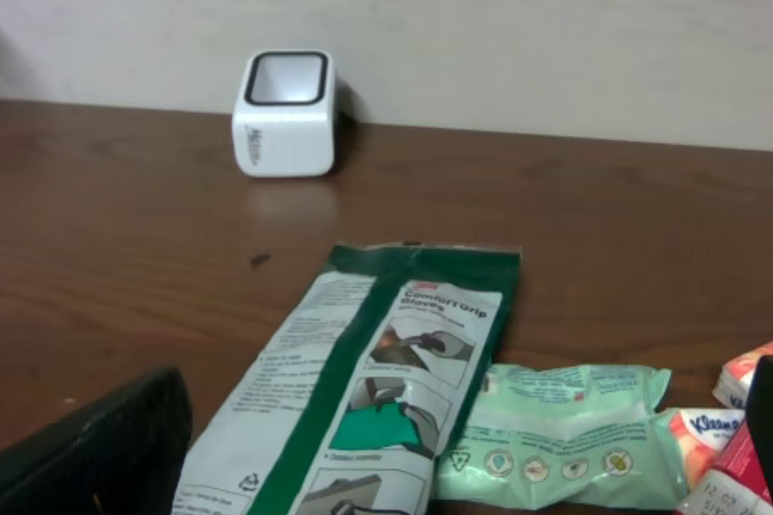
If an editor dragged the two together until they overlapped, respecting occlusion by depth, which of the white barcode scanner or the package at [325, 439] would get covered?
the white barcode scanner
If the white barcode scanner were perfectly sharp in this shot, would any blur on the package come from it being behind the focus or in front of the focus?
in front of the focus
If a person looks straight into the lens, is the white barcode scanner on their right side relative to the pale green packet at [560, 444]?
yes
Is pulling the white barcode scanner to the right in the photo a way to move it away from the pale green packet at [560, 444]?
no
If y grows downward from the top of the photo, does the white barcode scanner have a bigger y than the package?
no
